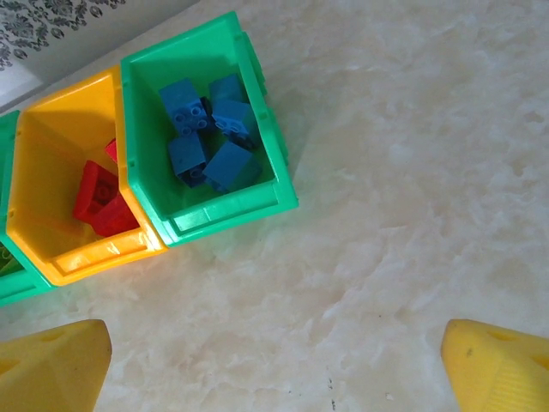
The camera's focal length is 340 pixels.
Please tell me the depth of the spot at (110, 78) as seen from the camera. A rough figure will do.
322 mm
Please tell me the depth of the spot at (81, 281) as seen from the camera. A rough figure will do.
345 mm
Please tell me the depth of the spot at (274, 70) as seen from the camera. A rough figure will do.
369 mm
